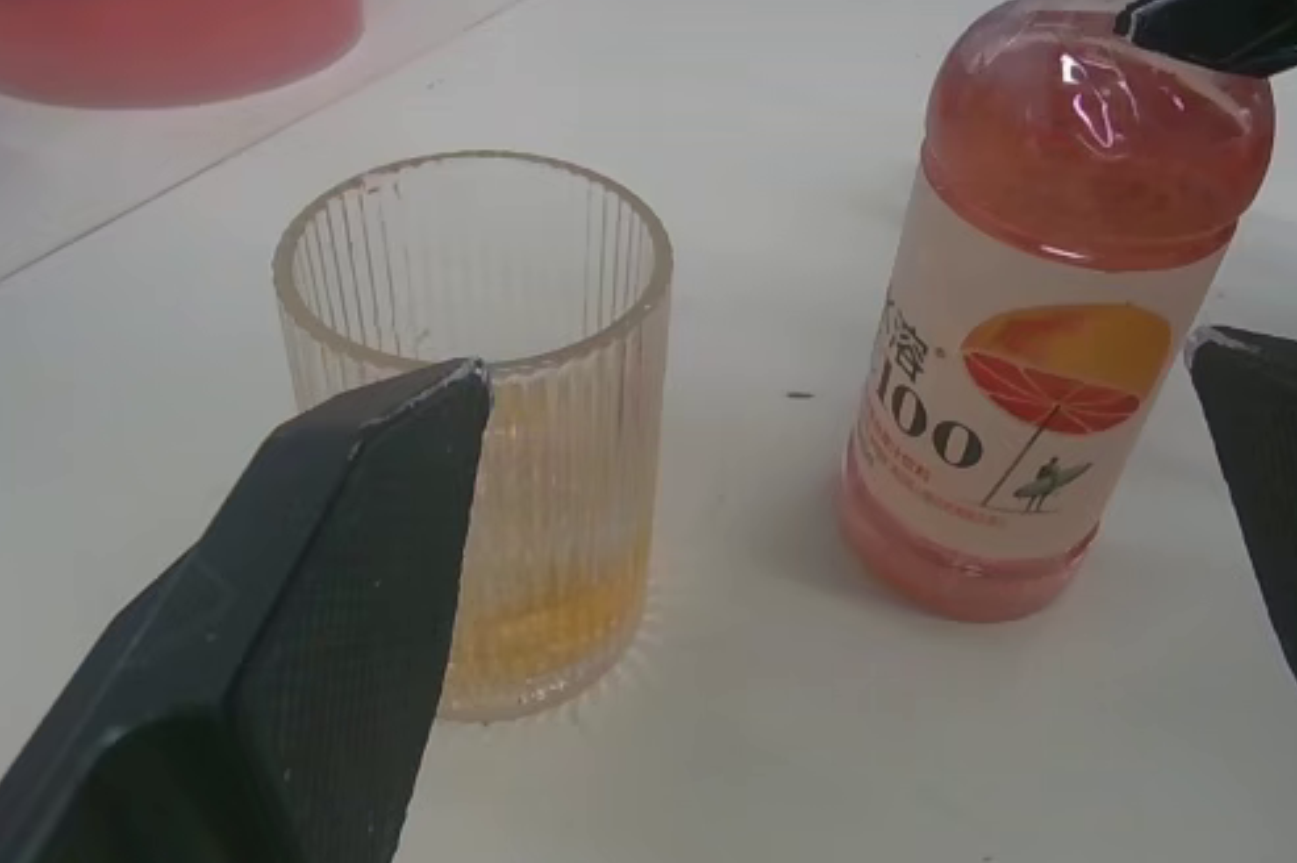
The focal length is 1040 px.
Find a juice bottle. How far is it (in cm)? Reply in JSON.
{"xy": [1090, 177], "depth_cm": 16.9}
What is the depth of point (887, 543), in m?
0.233
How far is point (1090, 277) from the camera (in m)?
0.180
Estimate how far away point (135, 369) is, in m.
0.277
